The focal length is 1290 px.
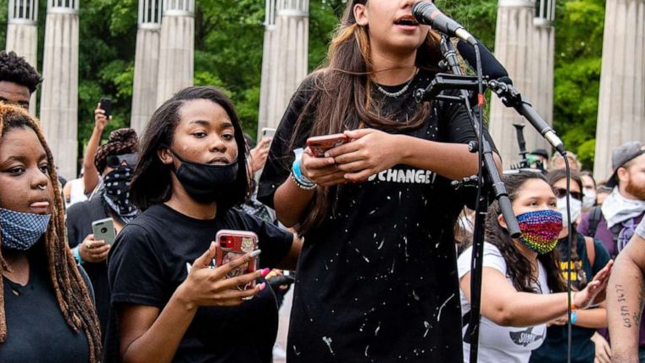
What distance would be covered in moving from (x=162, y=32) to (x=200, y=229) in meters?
30.8

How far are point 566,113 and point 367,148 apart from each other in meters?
39.8

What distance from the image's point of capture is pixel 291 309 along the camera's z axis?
4.28 metres

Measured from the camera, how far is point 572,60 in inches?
1714

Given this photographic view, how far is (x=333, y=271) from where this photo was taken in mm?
4252

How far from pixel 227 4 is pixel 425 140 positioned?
40.9 meters

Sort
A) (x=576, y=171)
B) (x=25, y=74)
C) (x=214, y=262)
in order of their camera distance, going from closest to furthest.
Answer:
1. (x=214, y=262)
2. (x=25, y=74)
3. (x=576, y=171)

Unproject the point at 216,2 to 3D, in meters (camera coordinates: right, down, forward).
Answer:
(-3.62, -6.10, 44.15)

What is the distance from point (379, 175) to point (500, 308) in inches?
43.0

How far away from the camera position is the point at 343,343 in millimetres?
4174

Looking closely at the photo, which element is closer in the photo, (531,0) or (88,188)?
(88,188)

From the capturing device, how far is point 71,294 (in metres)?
3.64

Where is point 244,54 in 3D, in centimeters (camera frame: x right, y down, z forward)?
(-275, -444, 4535)

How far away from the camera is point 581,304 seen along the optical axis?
493cm

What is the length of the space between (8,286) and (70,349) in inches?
9.6

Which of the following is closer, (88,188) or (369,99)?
(369,99)

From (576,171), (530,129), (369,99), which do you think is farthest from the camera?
(530,129)

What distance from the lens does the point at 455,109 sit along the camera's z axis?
441 cm

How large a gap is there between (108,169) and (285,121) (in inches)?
142

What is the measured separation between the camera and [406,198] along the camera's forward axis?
4.29 meters

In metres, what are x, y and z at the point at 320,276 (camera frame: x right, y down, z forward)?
(-0.01, 0.31, 4.27)

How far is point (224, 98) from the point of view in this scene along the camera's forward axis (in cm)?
434

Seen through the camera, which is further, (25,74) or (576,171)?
(576,171)
